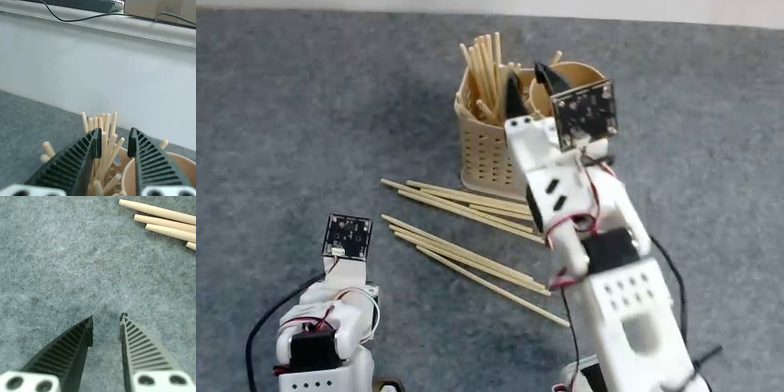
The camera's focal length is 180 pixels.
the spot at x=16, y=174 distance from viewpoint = 34.6 cm
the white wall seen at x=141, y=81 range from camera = 39.5 cm
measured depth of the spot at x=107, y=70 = 41.9 cm
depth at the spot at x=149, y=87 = 39.3 cm
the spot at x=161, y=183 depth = 7.8 cm
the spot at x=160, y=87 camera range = 38.2 cm
